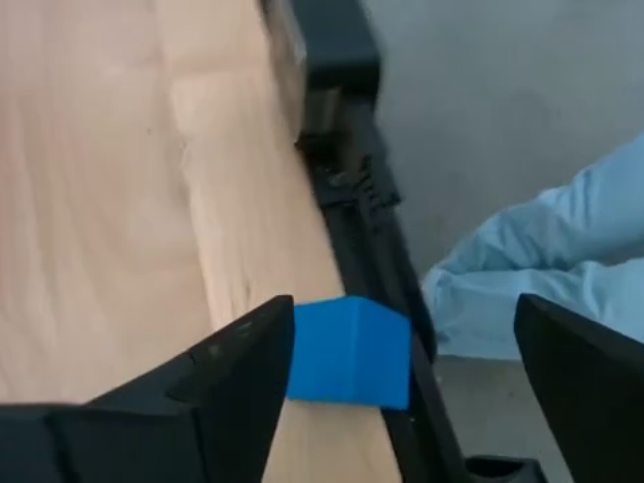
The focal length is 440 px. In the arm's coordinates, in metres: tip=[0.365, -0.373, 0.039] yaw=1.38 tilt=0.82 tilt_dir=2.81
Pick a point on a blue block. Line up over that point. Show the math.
Blue block: pixel (352, 352)
Where the gripper would land: (385, 343)
Offset right in the image: about -0.010 m
Offset up in the image: about -0.004 m
Image right, in the arm's axes = (cos(yaw), sin(yaw)) = (cos(1.38), sin(1.38)) = (0.190, 0.982)
Image up, in the arm's axes = (-sin(yaw), cos(yaw)) = (-0.982, 0.190)
Move = offset right * image right + offset up * image up = -0.010 * (0.190, 0.982) + (-0.004) * (-0.982, 0.190) = (0.002, -0.011) m
Goal = tip + move = (0.365, -0.373) + (0.002, -0.011) = (0.367, -0.384) m
Distance to move = sqrt(0.002^2 + (-0.011)^2) = 0.011 m
Already lined up (within 0.02 m)? 0.011 < 0.02, so yes
